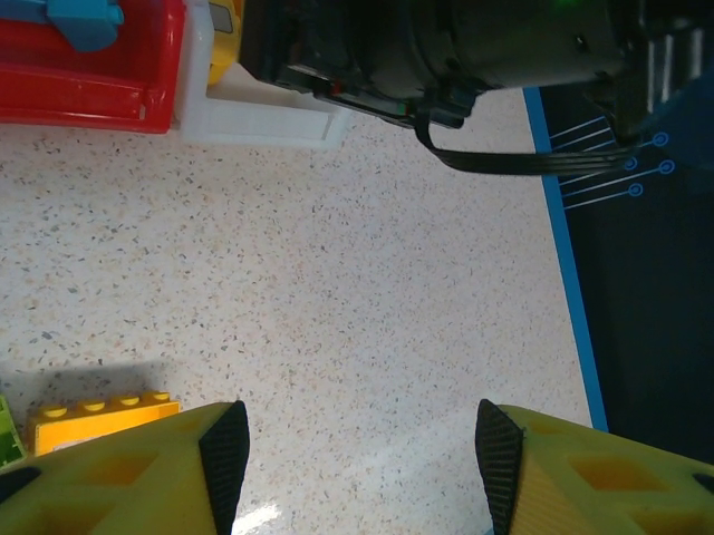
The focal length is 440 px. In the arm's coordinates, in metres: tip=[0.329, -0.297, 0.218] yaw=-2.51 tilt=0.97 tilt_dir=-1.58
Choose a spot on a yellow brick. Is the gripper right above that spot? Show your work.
Yellow brick: pixel (100, 415)
Spot straight below the gripper: (140, 394)
Offset right in the image ≈ -0.019 m
Offset up in the image ≈ -0.009 m
Image right, in the arm's axes = (cos(yaw), sin(yaw)) = (cos(-2.51), sin(-2.51)) = (-0.807, -0.590)
Image up, in the arm's axes = (-sin(yaw), cos(yaw)) = (0.590, -0.807)
Move = offset right × image right + offset up × image up = -0.019 × (-0.807, -0.590) + (-0.009) × (0.590, -0.807) = (0.010, 0.018) m
Goal = tip + move = (0.329, -0.297) + (0.010, 0.018) = (0.339, -0.279) m
Length of the move = √(0.010² + 0.018²) = 0.021 m
Lined up (within 0.02 m)? 0.021 ≥ 0.02, so no
